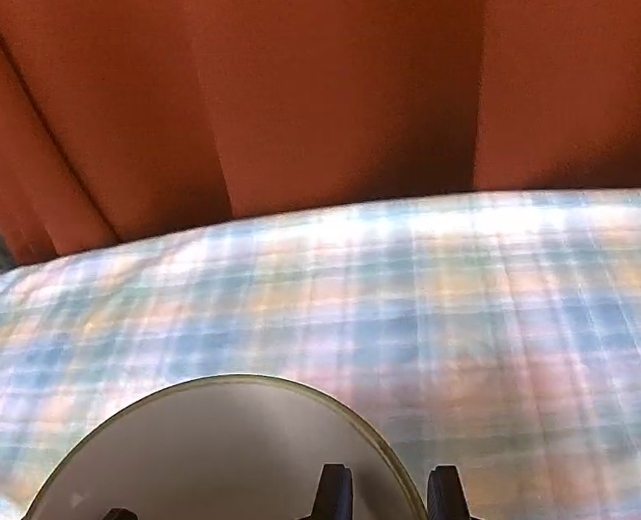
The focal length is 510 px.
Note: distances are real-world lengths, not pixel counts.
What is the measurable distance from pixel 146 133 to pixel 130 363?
237mm

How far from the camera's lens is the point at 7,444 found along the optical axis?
39.5 centimetres

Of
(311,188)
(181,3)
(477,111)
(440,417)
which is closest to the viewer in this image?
(440,417)

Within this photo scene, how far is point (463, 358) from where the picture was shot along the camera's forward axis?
1.214ft

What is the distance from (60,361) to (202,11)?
0.356 metres

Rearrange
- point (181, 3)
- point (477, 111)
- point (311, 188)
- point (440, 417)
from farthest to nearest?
1. point (311, 188)
2. point (477, 111)
3. point (181, 3)
4. point (440, 417)

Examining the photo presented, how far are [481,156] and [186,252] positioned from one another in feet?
1.048

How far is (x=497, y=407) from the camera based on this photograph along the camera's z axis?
33.0 cm

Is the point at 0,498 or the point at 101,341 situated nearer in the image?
the point at 0,498

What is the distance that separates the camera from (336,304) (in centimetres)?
44.3

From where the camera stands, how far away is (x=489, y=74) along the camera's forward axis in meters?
0.419

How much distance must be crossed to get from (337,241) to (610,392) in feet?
0.961

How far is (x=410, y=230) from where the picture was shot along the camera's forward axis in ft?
1.638

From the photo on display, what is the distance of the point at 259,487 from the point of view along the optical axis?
12.9 cm

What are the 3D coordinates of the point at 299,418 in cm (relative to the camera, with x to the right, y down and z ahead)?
(-0.5, 3.8, 11.9)

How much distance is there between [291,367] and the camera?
398 millimetres

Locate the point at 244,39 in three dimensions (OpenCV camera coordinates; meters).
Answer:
(-0.073, -0.203, 0.435)

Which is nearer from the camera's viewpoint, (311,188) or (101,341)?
(101,341)

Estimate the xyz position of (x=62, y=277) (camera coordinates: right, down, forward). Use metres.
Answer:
(-0.316, 0.009, 0.572)

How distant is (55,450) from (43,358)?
0.129 metres

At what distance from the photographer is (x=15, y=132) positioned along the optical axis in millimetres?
486

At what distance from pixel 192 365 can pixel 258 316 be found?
0.073 meters
